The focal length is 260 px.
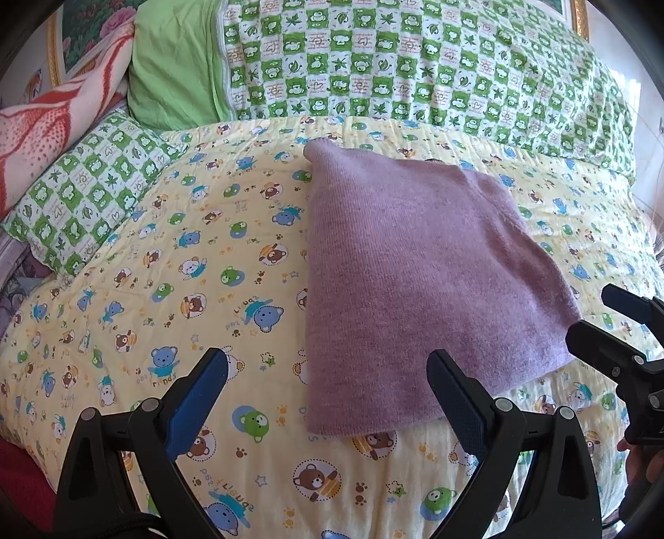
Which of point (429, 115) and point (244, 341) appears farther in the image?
point (429, 115)

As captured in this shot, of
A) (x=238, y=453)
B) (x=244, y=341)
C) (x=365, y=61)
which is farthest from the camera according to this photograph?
(x=365, y=61)

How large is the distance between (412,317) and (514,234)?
0.151m

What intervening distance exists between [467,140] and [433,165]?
0.229m

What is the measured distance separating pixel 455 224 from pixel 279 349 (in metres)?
0.192

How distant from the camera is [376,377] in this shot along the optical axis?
0.506 feet

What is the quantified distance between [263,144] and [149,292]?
1.034 ft

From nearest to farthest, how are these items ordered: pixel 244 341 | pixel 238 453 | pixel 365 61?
1. pixel 238 453
2. pixel 244 341
3. pixel 365 61

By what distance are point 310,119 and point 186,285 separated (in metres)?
0.385

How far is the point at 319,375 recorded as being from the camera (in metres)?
0.166

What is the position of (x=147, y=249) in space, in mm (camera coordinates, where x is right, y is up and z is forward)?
(-255, 42, 297)

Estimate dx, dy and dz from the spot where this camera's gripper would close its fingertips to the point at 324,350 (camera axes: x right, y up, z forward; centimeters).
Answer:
(-0.2, -1.4, 3.8)

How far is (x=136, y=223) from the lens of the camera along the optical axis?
0.332 meters

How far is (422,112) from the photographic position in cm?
41.1

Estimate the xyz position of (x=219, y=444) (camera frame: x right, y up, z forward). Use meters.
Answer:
(-0.084, -0.128, 0.156)

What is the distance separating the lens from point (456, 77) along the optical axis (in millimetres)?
334

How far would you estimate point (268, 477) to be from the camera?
0.141 meters

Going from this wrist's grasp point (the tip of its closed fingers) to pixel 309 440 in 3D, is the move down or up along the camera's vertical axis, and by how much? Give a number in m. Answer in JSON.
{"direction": "down", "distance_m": 0.085}

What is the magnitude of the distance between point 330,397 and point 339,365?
22mm

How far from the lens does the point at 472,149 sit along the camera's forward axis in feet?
1.295

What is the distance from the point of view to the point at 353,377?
0.156 m

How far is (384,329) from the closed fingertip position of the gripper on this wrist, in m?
0.048

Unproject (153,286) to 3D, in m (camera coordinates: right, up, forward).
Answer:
(-0.211, -0.010, 0.259)

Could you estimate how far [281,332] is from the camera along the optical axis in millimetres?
224

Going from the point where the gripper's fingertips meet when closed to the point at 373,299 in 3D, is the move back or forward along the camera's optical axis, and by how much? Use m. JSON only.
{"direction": "forward", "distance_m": 0.038}

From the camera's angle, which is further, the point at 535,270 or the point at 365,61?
the point at 365,61

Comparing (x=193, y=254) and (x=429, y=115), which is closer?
(x=193, y=254)
